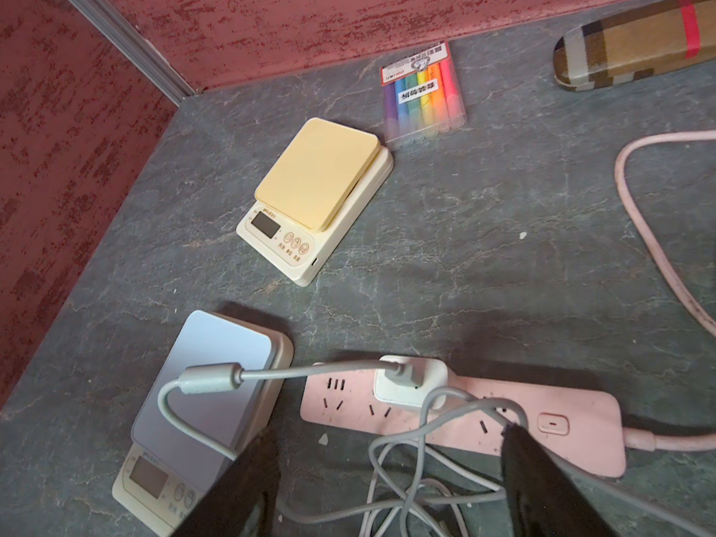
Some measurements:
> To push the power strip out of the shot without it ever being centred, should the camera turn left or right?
left
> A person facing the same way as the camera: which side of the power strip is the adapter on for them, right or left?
left
